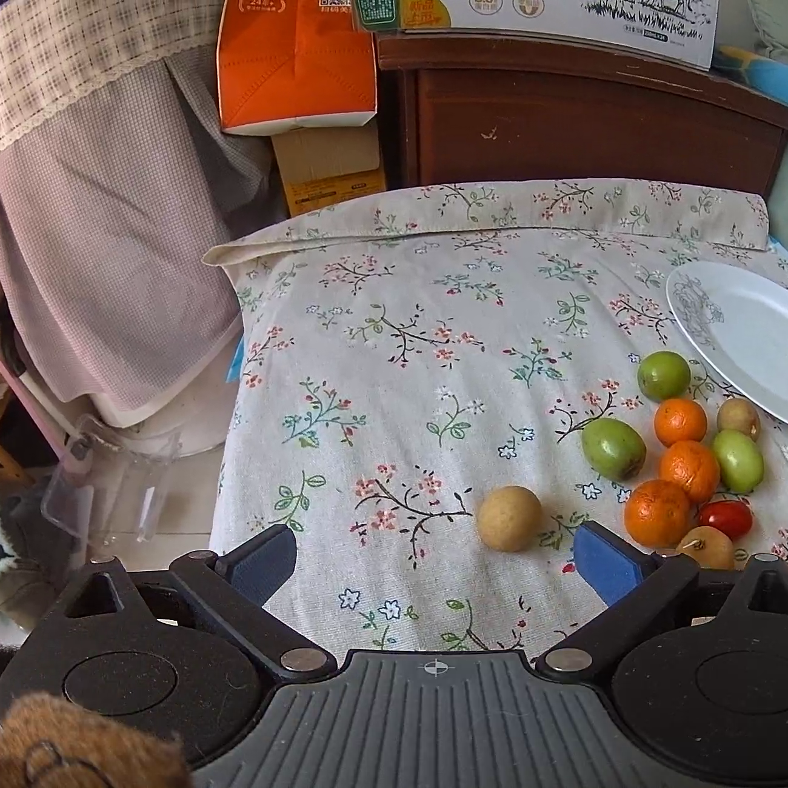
Rotate the picture 90 degrees clockwise: which edge, top or bottom, is the white plate near (x=770, y=348) now closer to?
Bottom

If I poke the white plate near (x=770, y=348) on its left side, will it slide toward the centre of the photo?
No

